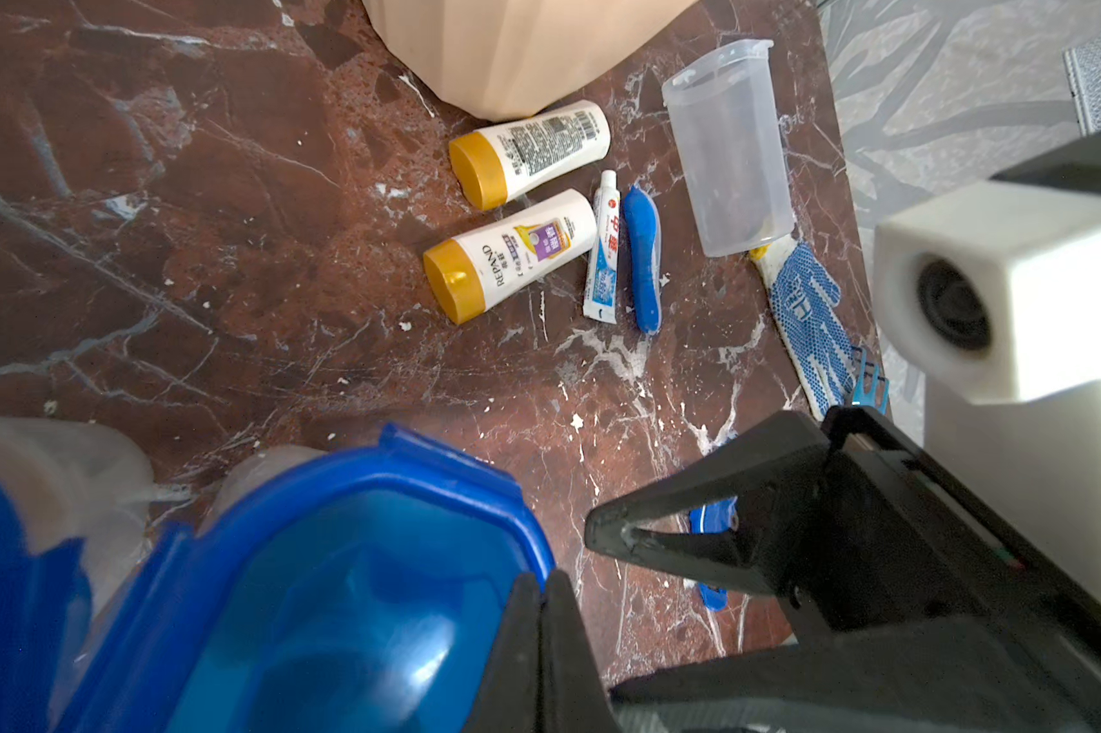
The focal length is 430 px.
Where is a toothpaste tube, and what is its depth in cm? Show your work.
Position in the image: (601, 271)
Edge pixels: (599, 320), (604, 170)
Apparent size = sqrt((604 - 599)^2 + (320 - 170)^2) = 150 px
True size: about 10.7 cm
Depth = focal length * true size / apparent size = 430 * 10.7 / 150 = 30.7 cm
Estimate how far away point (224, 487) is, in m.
0.189
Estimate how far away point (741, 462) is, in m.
0.135
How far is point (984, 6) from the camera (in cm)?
53.1
